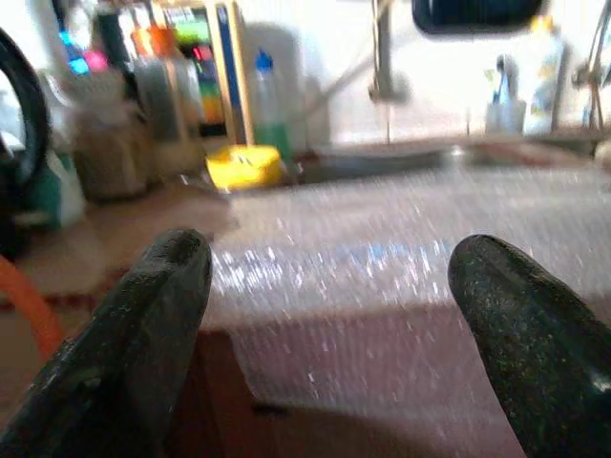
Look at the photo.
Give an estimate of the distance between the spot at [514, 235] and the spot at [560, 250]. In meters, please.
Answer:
~0.045 m
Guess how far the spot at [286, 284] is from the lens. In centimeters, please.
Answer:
~36.3 cm
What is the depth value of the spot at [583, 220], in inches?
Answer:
~14.9 in
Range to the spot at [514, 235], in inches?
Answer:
~14.6 in
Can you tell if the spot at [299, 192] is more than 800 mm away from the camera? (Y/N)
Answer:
N
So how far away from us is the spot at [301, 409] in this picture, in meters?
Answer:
~0.500 m
